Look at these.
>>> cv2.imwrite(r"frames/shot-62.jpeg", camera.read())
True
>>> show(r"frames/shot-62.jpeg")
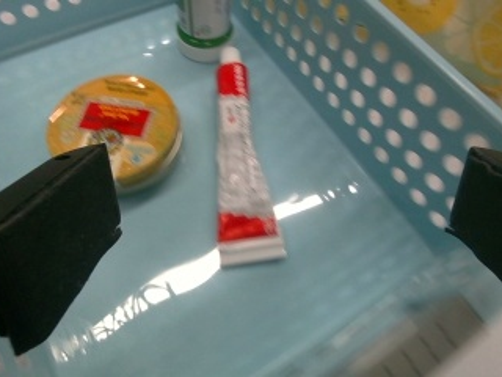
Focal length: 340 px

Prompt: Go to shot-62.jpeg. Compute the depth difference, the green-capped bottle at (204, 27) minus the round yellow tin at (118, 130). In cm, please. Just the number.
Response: 3.3

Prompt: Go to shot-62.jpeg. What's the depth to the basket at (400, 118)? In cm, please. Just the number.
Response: 16.3

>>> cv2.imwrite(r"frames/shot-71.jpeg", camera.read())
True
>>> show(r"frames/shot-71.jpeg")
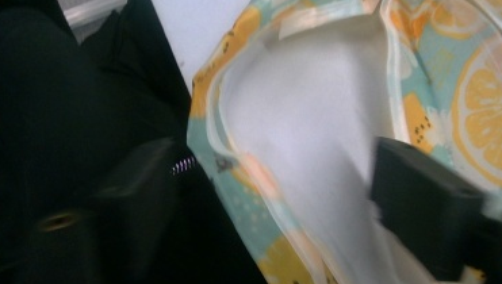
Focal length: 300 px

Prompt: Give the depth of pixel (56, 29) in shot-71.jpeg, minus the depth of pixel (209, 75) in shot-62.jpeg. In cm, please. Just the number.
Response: -4.6

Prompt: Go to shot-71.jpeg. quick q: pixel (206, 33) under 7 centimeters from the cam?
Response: No

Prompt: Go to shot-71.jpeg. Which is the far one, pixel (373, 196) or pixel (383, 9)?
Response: pixel (383, 9)

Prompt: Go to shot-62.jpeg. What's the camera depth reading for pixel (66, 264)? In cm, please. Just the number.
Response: 7.0

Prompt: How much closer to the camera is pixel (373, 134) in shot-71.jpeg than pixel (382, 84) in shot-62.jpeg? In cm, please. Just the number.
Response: 4.3

